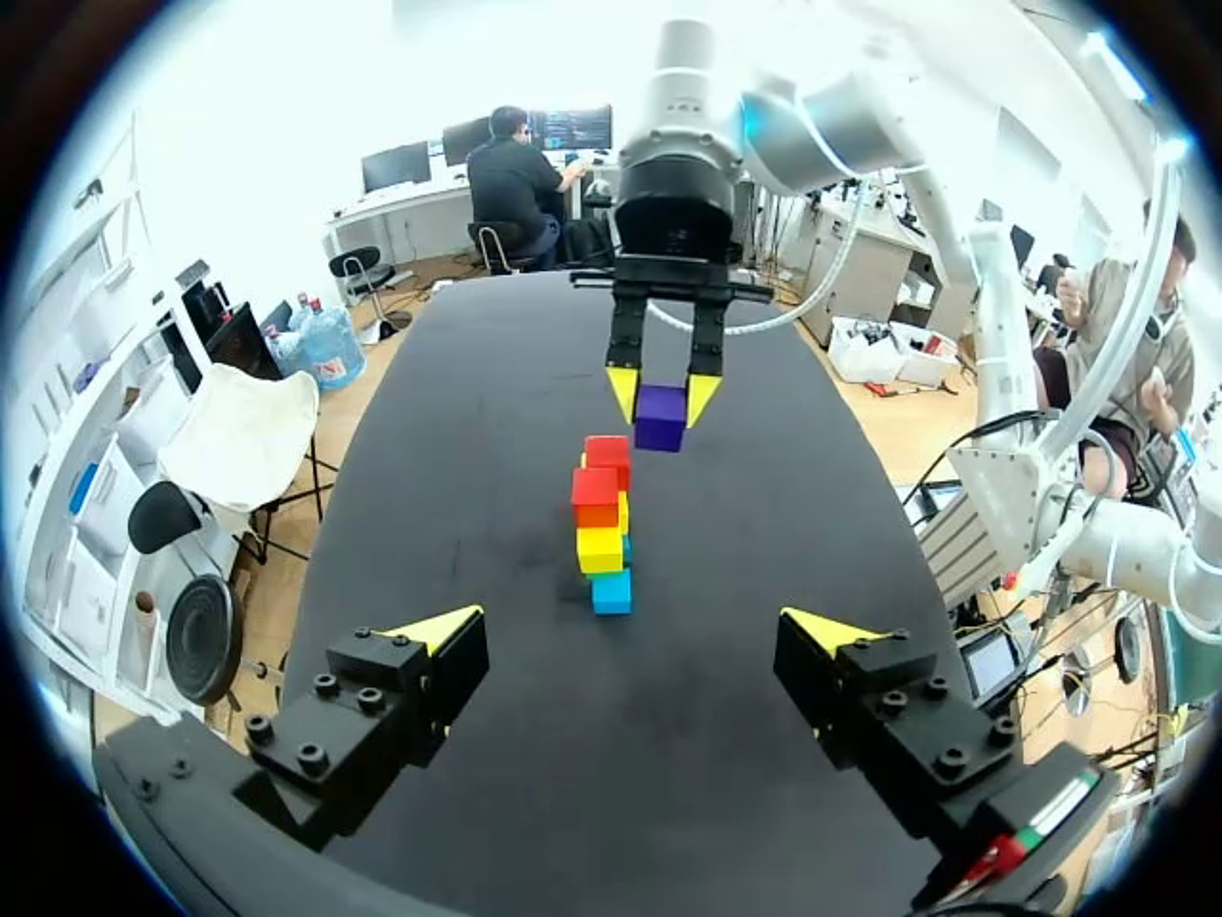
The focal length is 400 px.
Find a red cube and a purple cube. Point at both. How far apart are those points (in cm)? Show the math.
Red cube: at (596, 486), depth ≈ 27.0 cm
Purple cube: at (659, 402), depth ≈ 24.8 cm
Gap across the image ≈ 6.7 cm
Depth gap = 27.0 - 24.8 = 2.2 cm
Distance = √(gap across the image² + depth gap²) = √(6.7² + 2.2²) = 7.1 cm
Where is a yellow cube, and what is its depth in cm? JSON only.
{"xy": [600, 545], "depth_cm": 27.4}
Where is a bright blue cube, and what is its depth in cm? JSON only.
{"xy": [613, 587], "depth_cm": 31.2}
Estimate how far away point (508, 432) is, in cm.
46.0
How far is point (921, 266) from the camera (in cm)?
174.0
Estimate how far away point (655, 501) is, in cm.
40.6
